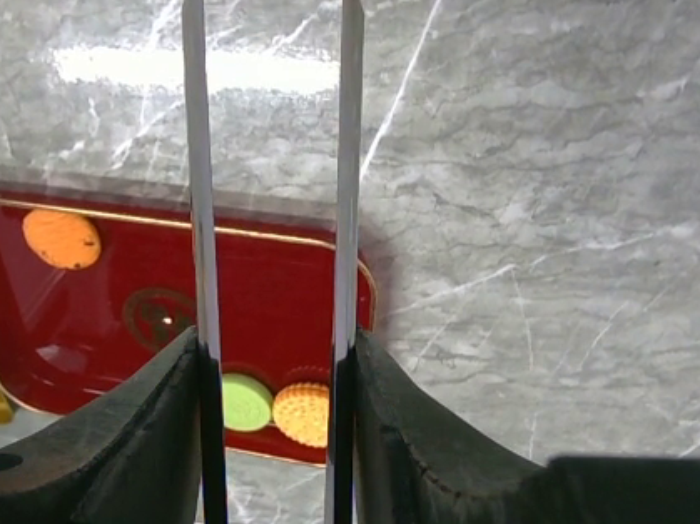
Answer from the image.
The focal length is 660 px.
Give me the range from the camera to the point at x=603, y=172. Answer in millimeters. 282
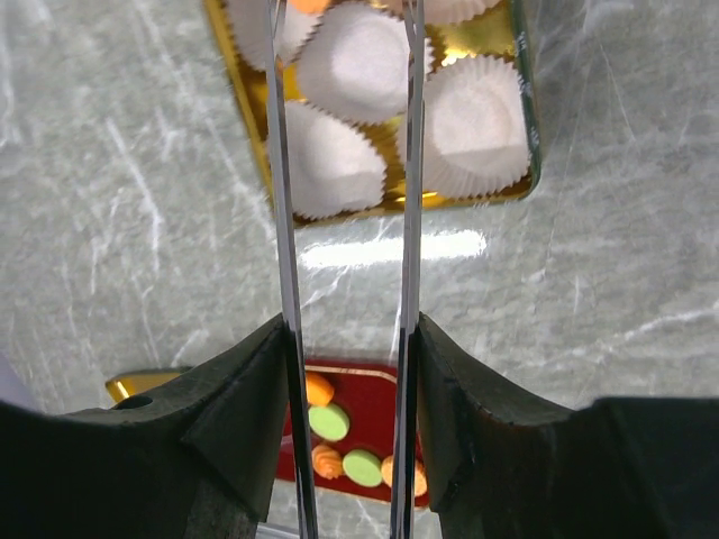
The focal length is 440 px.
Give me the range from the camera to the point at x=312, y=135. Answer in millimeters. 291
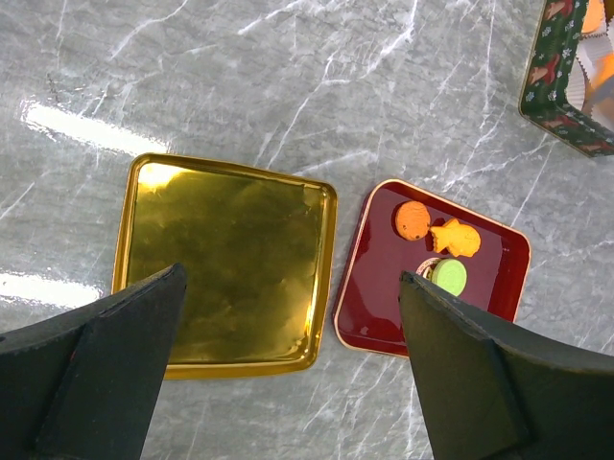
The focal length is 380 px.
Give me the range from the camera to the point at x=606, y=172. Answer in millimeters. 527
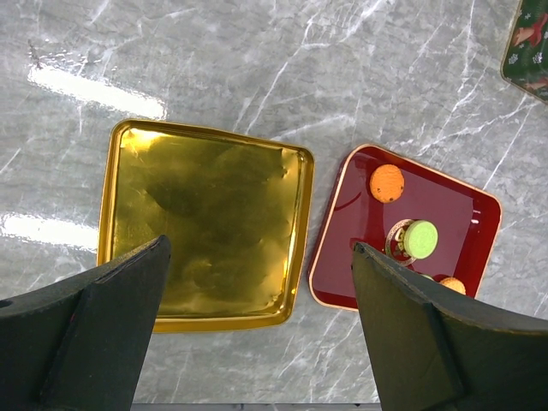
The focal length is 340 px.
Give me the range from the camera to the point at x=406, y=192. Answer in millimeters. 371
